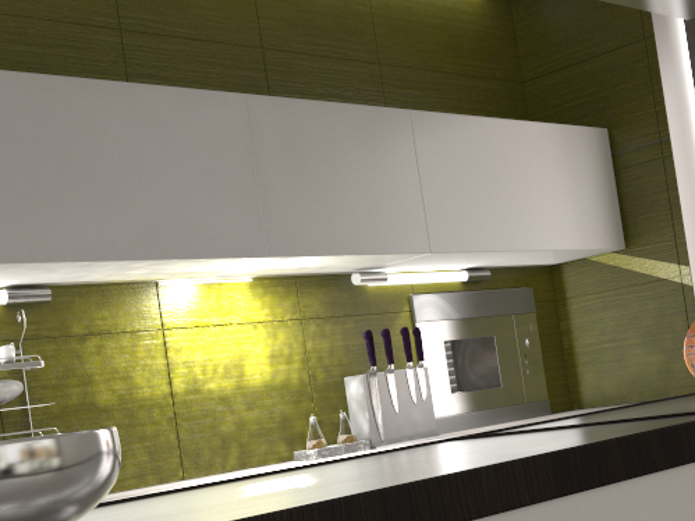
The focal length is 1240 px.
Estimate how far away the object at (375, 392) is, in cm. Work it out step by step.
Opposite edges: (366, 330), (379, 439)
Actual size ~ 32.7 cm
Size in the image = sqrt((379 - 366)**2 + (439 - 330)**2) = 110 px
Depth = focal length * actual size / size in the image = 1240 * 32.7 / 110 = 368.6 cm
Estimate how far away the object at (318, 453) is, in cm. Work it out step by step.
Opposite edges: (293, 458), (344, 449)
Actual size ~ 14.8 cm
Size in the image = sqrt((344 - 293)**2 + (458 - 449)**2) = 52 px
Depth = focal length * actual size / size in the image = 1240 * 14.8 / 52 = 352.9 cm
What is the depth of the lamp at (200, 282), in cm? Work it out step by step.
Opposite edges: (158, 283), (253, 279)
Actual size ~ 26.9 cm
Size in the image = sqrt((253 - 158)**2 + (283 - 279)**2) = 95 px
Depth = focal length * actual size / size in the image = 1240 * 26.9 / 95 = 351.1 cm
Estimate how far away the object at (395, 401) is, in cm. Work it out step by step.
Opposite edges: (347, 413), (431, 397)
Actual size ~ 26.2 cm
Size in the image = sqrt((431 - 347)**2 + (413 - 397)**2) = 86 px
Depth = focal length * actual size / size in the image = 1240 * 26.2 / 86 = 377.8 cm
